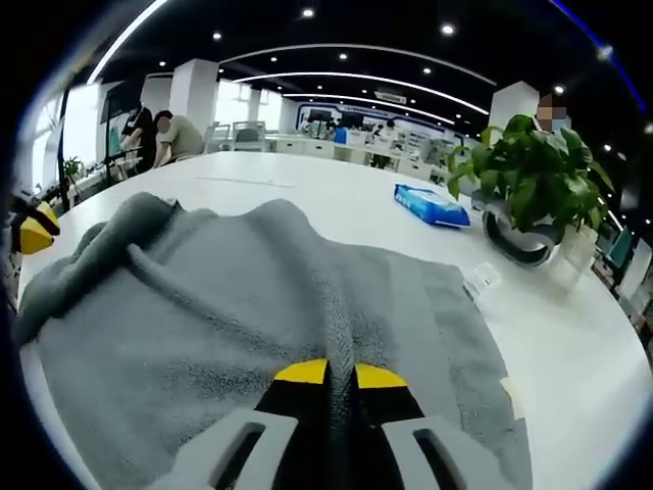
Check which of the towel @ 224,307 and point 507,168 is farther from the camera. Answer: point 507,168
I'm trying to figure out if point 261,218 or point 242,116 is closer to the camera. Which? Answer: point 261,218
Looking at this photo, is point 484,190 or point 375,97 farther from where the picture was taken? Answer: point 375,97
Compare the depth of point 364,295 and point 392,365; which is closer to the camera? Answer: point 392,365
